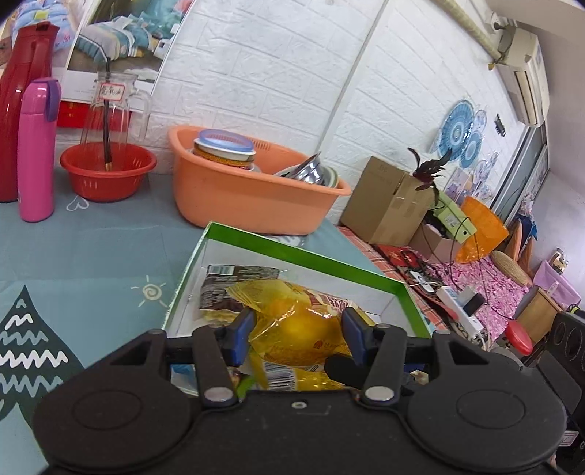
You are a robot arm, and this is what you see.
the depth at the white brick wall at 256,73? 49.3 cm.
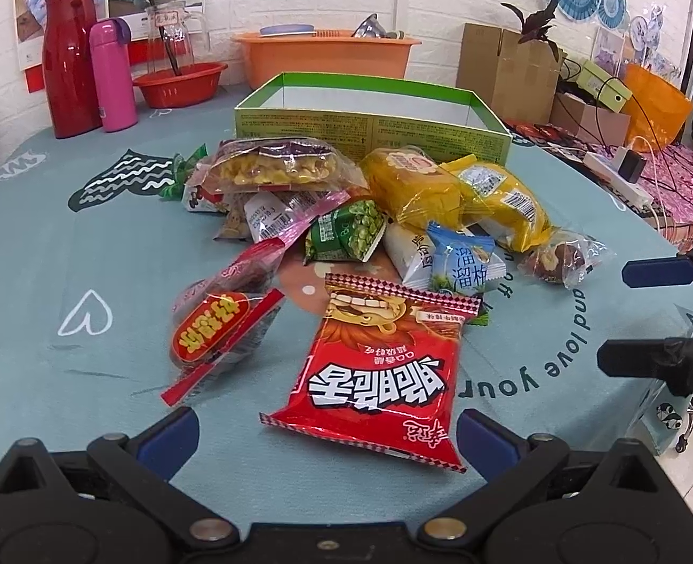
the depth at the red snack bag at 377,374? 18.3 cm.
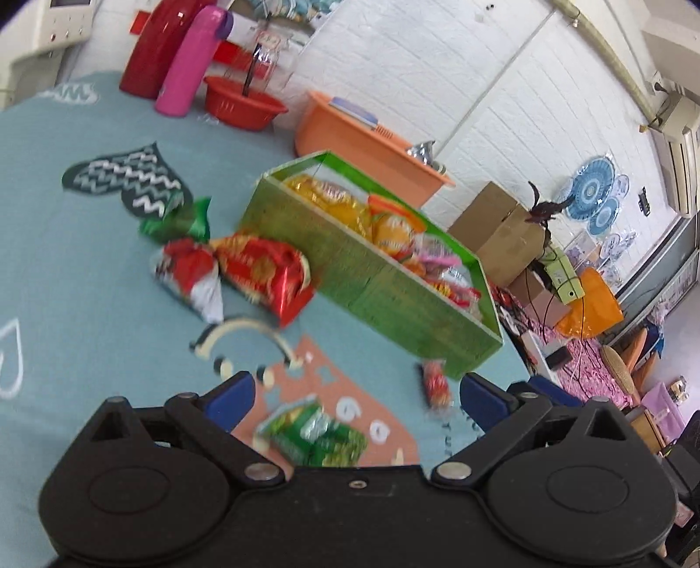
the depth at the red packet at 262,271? 23.6 cm.
